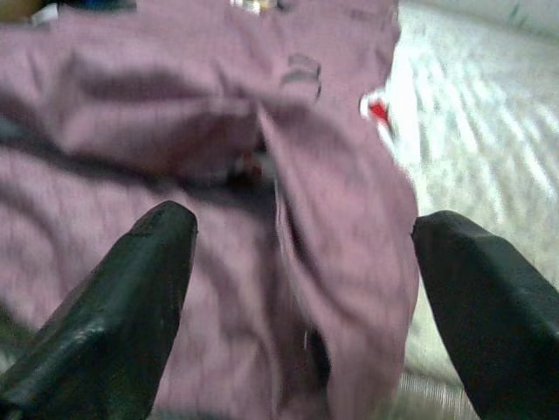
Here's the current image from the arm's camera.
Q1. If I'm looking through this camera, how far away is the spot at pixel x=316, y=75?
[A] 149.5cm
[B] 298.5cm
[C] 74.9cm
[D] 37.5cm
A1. D

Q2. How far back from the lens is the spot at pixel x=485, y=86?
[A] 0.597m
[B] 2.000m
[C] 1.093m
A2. A

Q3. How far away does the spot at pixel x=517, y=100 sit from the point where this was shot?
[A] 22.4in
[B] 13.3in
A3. A

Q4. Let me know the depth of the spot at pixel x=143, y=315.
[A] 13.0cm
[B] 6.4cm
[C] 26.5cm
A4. B

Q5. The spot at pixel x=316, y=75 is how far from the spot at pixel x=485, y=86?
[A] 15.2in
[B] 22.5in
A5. A

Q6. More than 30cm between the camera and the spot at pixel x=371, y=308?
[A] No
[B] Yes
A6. A

